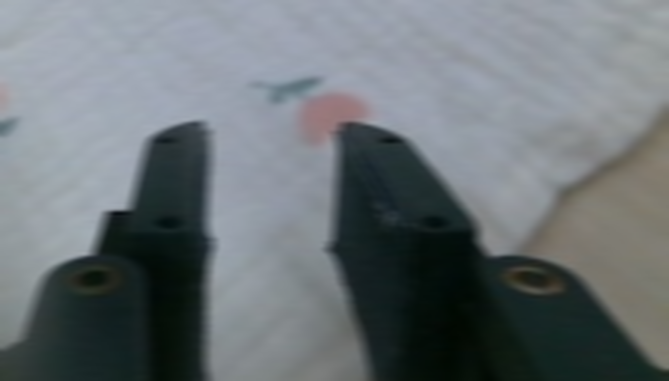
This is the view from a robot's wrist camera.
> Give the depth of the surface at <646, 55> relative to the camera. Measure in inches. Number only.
6.5
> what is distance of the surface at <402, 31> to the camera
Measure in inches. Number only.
6.8
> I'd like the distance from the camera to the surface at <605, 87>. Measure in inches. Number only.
6.4
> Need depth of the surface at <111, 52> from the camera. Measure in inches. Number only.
6.8
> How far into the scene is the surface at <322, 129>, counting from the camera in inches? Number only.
6.2
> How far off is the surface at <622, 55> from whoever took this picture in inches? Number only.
6.5
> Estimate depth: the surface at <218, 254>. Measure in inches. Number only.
5.7
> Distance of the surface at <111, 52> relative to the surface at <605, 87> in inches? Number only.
4.9
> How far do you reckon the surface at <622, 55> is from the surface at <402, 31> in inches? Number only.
2.0
